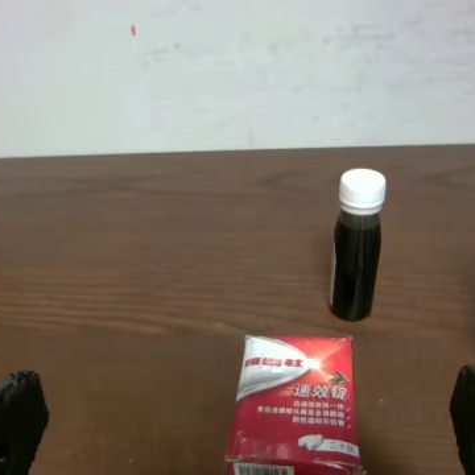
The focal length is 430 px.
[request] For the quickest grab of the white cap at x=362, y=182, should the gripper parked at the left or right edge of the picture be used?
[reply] Right
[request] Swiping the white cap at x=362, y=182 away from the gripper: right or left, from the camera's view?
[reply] Right
